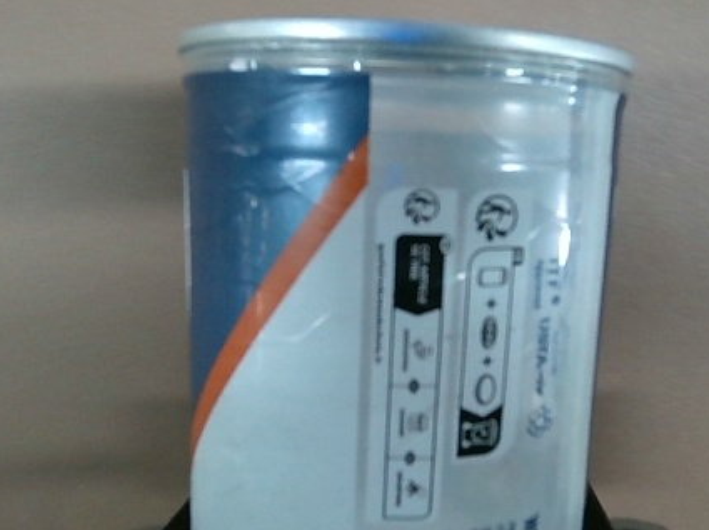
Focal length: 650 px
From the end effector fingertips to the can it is 10.4 cm.
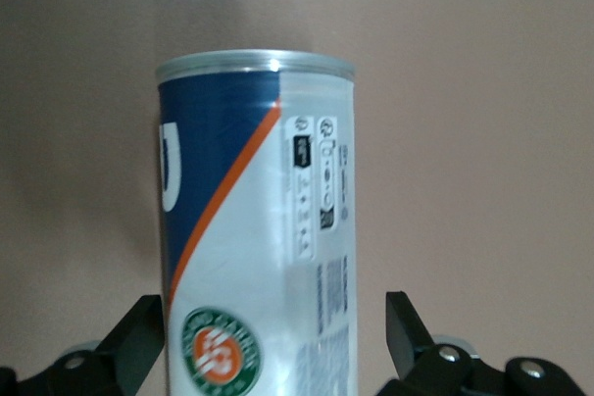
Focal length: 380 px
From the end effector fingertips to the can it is 8.2 cm.
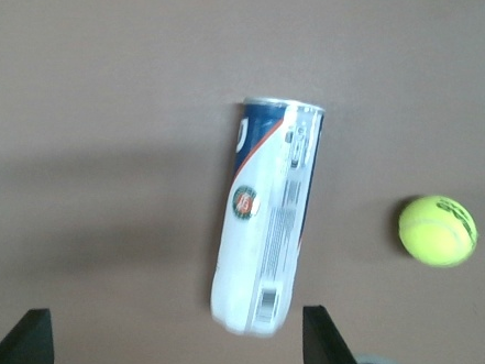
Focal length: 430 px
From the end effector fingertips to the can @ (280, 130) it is 22.8 cm.
